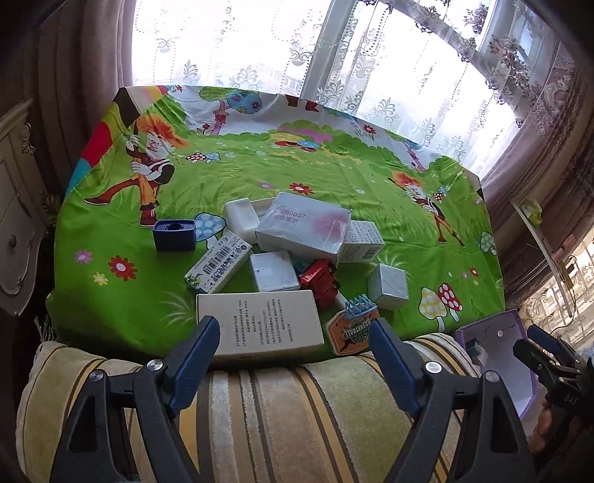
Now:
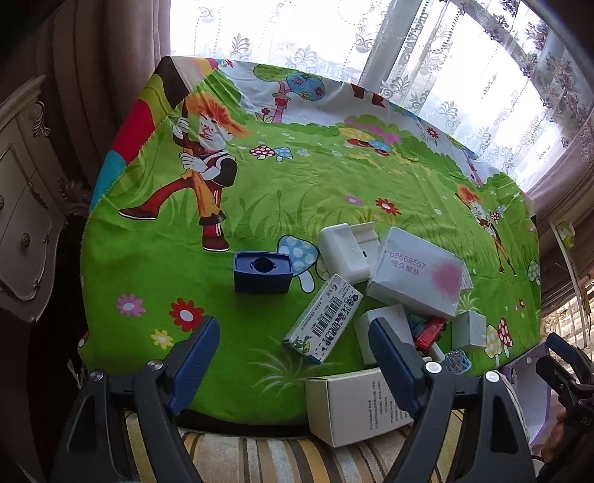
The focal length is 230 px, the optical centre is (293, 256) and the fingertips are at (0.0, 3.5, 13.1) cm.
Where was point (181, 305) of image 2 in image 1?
[118, 260]
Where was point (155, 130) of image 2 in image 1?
[112, 144]
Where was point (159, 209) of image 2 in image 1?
[111, 198]
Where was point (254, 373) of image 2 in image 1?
[162, 310]
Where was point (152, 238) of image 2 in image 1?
[104, 216]
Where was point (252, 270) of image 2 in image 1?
[165, 230]
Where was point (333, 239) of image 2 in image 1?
[233, 209]
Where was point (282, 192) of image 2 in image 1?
[205, 184]
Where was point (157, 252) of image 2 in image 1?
[106, 225]
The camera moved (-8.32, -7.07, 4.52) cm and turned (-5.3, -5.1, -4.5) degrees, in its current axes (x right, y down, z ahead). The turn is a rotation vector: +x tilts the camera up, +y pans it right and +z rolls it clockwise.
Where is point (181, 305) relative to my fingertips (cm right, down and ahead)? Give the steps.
In image 1: (118, 260)
Lens distortion: too large to triangulate
Depth by eye ~ 17.1 cm
Right of the camera ~ -9.2 cm
Down from the camera ~ 4.0 cm
From the fingertips = (right, down, depth) - fingertips = (-9.2, 4.0, 17.1) - (0.0, 3.5, 13.1) = (-9.2, 0.5, 4.0) cm
If I closed now, would that point be between the fingertips? no
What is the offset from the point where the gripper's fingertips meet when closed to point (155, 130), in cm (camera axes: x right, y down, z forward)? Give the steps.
In image 1: (112, 144)
Lens distortion: too large to triangulate
Depth by eye ~ 20.1 cm
Right of the camera ~ -16.0 cm
Down from the camera ~ -14.6 cm
From the fingertips = (right, down, depth) - fingertips = (-16.0, -14.6, 20.1) - (0.0, 3.5, 13.1) = (-16.0, -18.1, 7.0) cm
If I closed now, would that point be between the fingertips? no
